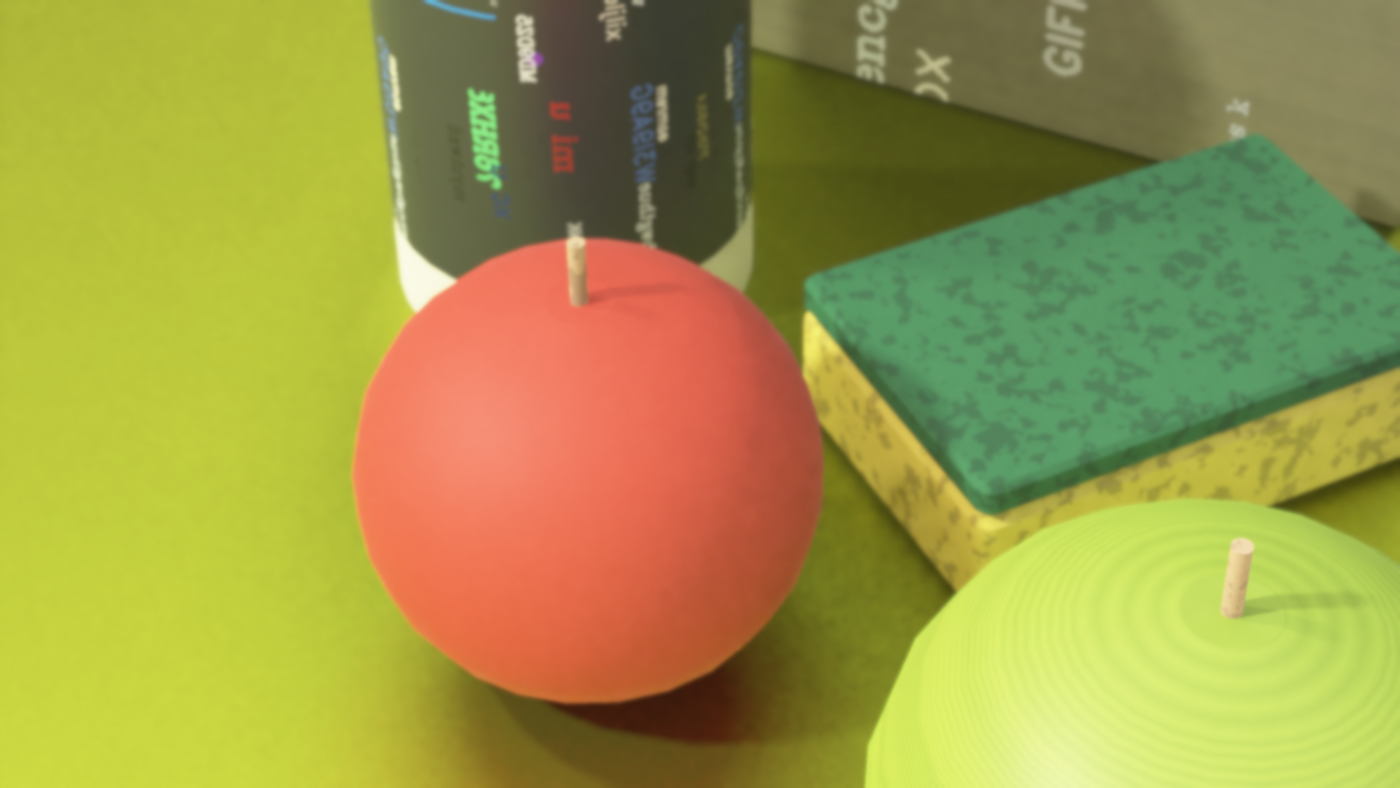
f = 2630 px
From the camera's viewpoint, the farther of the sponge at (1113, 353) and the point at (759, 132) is the point at (759, 132).
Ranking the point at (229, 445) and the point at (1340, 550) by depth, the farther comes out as the point at (229, 445).
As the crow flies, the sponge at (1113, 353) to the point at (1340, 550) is ten centimetres.
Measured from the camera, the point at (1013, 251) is forty-three centimetres away.
